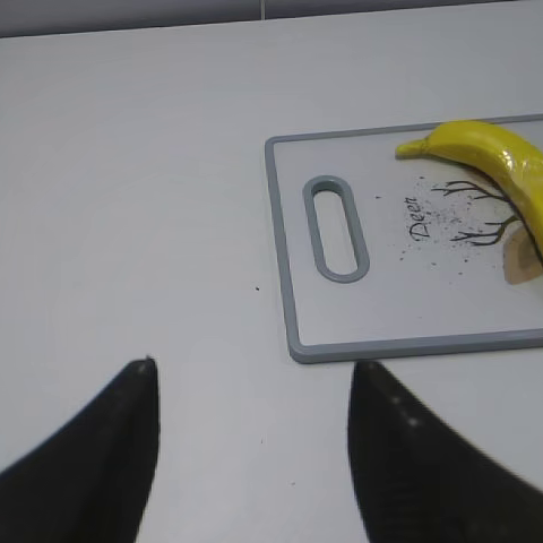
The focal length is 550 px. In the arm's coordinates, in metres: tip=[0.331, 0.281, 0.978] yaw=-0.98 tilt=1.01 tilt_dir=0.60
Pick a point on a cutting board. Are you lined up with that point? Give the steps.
Cutting board: at (422, 341)
Going straight down, the gripper lands: below the image
Gap right in the image: about 0.115 m
Gap up in the image: about 0.135 m
Image right, in the arm's axes = (cos(yaw), sin(yaw)) = (cos(-0.98), sin(-0.98)) = (0.557, -0.830)
Image up, in the arm's axes = (-sin(yaw), cos(yaw)) = (0.830, 0.557)
Move = gap right * image right + gap up * image up = 0.115 * (0.557, -0.830) + 0.135 * (0.830, 0.557) = (0.176, -0.020) m
New position = tip + move = (0.331, 0.281) + (0.176, -0.020) = (0.507, 0.261) m
Length of the move = sqrt(0.176^2 + (-0.020)^2) = 0.177 m
Lined up (within 0.02 m)? 0.177 >= 0.02, so no
